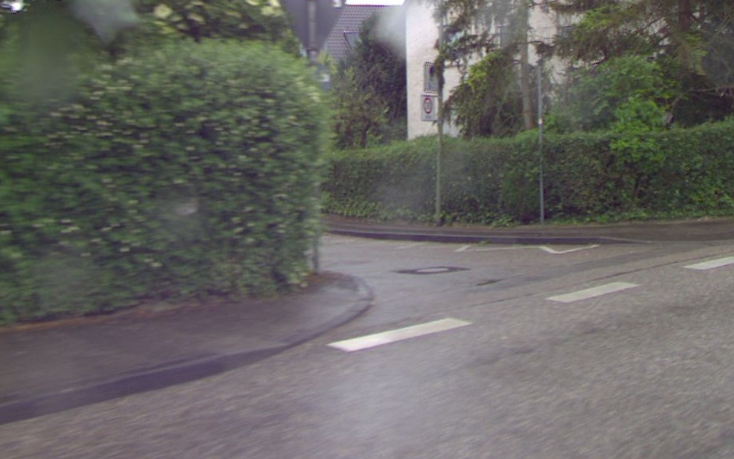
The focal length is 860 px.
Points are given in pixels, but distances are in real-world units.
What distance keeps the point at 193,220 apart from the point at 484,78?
50.0 feet

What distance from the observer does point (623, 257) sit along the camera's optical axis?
11825 millimetres

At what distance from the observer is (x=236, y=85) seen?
7.48 metres

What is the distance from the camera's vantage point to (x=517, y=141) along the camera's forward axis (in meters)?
18.0

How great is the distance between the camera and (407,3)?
30.3m

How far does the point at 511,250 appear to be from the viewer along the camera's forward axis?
13882 millimetres

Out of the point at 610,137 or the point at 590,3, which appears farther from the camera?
the point at 590,3

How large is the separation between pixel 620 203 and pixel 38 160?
42.5ft

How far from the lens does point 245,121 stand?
7522 millimetres

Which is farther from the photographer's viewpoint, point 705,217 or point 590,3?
point 590,3

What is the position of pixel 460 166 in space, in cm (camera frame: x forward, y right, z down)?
(1992, 207, -140)

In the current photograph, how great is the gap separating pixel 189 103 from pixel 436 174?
14.2 meters

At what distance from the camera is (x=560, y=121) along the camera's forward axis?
60.4ft

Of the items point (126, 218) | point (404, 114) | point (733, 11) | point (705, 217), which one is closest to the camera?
point (126, 218)

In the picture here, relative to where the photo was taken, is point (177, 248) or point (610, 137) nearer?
point (177, 248)

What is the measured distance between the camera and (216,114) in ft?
23.7

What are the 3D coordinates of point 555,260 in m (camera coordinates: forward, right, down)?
(12.01, 2.49, 0.36)

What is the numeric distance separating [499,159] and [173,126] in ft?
40.5

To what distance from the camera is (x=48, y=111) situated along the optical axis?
6.12m

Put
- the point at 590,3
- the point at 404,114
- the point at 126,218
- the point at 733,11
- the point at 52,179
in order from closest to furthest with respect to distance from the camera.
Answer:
the point at 52,179 → the point at 126,218 → the point at 733,11 → the point at 590,3 → the point at 404,114

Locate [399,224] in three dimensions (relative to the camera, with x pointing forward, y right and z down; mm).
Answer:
(20954, 748, -125)

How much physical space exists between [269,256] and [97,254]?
203 cm

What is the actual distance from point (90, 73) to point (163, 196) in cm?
119
